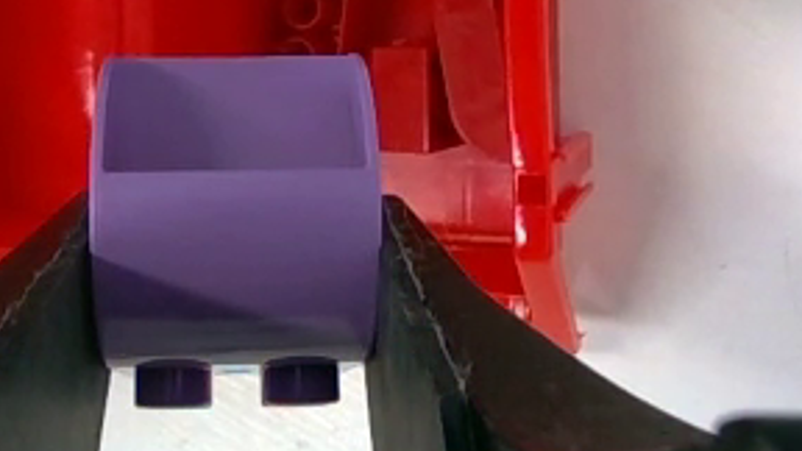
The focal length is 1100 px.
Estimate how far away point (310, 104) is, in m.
0.14
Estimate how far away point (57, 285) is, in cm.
10.9
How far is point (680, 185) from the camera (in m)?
0.33
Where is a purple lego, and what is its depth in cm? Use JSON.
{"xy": [235, 201], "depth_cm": 12.3}
